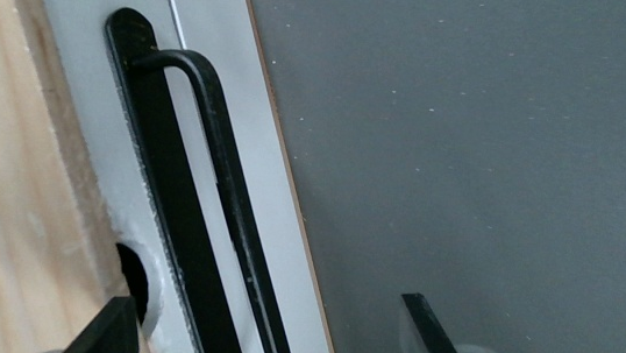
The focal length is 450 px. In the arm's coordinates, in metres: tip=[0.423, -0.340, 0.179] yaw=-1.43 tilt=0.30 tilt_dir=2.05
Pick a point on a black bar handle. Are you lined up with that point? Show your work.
Black bar handle: pixel (244, 232)
Where the gripper would land: (354, 189)
Offset right in the picture ≈ -0.021 m
Offset up in the picture ≈ 0.023 m (measured parallel to the ground, though from here the point appears below the landing spot)
Picture right, in the arm's axes = (cos(yaw), sin(yaw)) = (cos(-1.43), sin(-1.43)) = (0.140, -0.990)
Picture up, in the arm's axes = (-sin(yaw), cos(yaw)) = (0.990, 0.140)
Move = offset right * picture right + offset up * picture up = -0.021 * (0.140, -0.990) + 0.023 * (0.990, 0.140) = (0.020, 0.024) m
Target = tip + move = (0.423, -0.340) + (0.020, 0.024) = (0.443, -0.316) m
Length of the move = sqrt(0.020^2 + 0.024^2) = 0.031 m
Lined up (within 0.02 m)? 0.031 >= 0.02, so no
